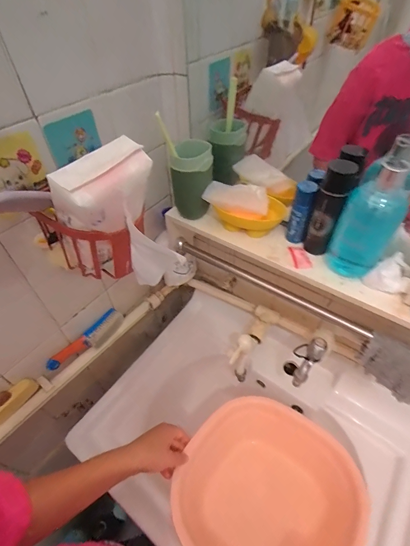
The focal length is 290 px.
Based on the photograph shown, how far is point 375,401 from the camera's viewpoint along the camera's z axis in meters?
0.61

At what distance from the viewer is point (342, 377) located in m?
0.63

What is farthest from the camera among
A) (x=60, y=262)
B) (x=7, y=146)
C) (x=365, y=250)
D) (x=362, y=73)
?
(x=362, y=73)

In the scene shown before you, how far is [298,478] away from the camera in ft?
1.69

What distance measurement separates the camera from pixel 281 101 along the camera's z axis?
599 millimetres

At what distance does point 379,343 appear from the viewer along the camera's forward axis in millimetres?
433

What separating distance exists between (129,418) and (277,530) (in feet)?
1.11

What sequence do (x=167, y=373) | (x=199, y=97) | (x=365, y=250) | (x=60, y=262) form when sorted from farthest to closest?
1. (x=167, y=373)
2. (x=199, y=97)
3. (x=60, y=262)
4. (x=365, y=250)

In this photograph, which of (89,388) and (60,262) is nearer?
(60,262)

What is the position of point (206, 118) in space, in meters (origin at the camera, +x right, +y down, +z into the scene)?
(0.002, -0.323, 0.606)

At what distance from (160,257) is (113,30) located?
0.32 meters

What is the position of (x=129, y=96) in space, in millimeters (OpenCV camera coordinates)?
(-113, -266, 435)

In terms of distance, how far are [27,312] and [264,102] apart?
23.34 inches

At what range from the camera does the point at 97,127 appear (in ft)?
1.38

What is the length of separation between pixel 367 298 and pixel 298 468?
344mm

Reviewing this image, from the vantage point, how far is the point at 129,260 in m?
0.42

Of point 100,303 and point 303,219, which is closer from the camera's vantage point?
point 303,219

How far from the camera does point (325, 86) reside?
1.15 m

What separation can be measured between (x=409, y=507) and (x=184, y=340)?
523mm

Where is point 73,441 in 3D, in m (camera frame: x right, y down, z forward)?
(-0.262, 0.336, 0.576)

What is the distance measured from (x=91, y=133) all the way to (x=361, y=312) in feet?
1.81

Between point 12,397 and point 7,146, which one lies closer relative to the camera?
point 7,146

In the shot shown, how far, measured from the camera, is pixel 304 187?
41.7 cm
